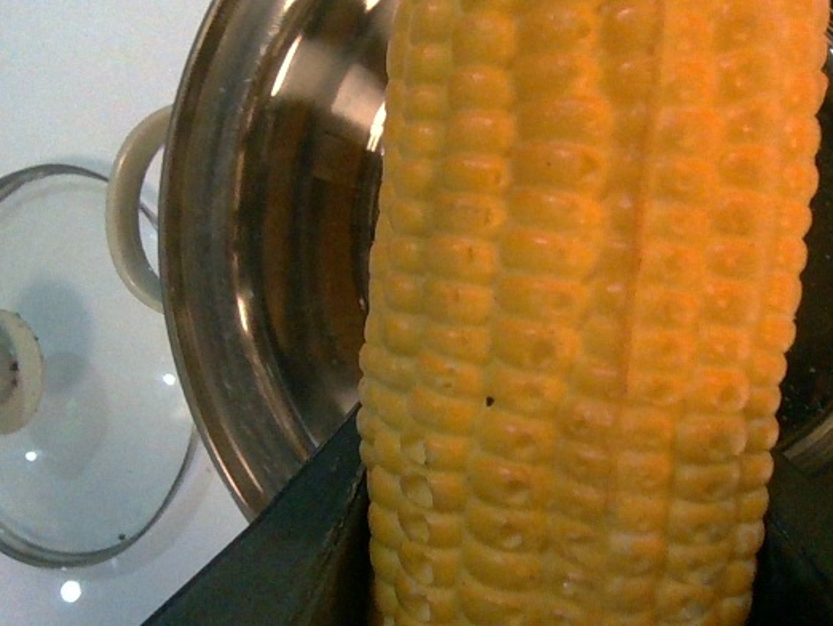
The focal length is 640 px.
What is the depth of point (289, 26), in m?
0.192
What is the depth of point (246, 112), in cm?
19.5
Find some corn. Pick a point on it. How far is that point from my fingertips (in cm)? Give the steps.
Where the fingertips would meet: pixel (533, 393), depth ~ 10.0 cm
Corn: pixel (588, 261), depth ~ 6.0 cm
Ahead = object depth - fingertip depth = 6.0 - 10.0 = -4.0 cm
Right of the fingertips ~ 0.2 cm
Down from the fingertips ~ -2.1 cm
Total distance = sqrt(ahead**2 + right**2 + down**2) = sqrt((-4.0)**2 + 0.2**2 + (-2.1)**2) = 4.5 cm
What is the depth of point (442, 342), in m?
0.064
